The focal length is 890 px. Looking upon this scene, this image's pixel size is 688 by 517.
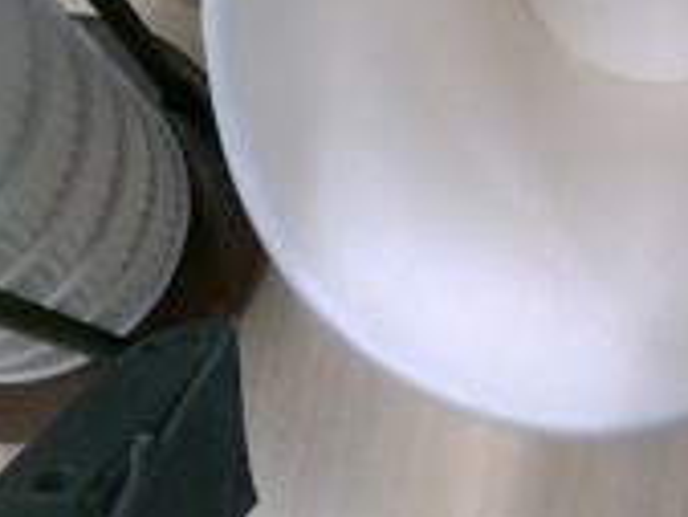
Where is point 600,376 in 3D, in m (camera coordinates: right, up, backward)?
(0.030, -0.014, -0.099)

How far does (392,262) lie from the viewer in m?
0.110

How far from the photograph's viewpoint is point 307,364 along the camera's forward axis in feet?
0.699

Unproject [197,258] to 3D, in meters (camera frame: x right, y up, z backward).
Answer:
(-0.033, 0.000, -0.214)

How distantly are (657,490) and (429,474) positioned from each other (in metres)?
0.052

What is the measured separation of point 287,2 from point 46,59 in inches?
2.68

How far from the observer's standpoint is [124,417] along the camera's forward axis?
0.264 feet

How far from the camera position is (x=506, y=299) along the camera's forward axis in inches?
4.32

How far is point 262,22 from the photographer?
4.14 inches

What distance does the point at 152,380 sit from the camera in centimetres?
8.8

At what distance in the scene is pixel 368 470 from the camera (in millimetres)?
203

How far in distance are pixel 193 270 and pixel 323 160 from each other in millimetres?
108

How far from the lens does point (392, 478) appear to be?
0.659ft

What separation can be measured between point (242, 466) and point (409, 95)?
2.13 inches

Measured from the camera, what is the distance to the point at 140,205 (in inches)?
7.63

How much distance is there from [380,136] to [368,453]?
106mm

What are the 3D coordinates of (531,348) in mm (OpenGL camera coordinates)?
(23, -11, -104)

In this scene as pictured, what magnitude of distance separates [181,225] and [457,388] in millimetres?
125
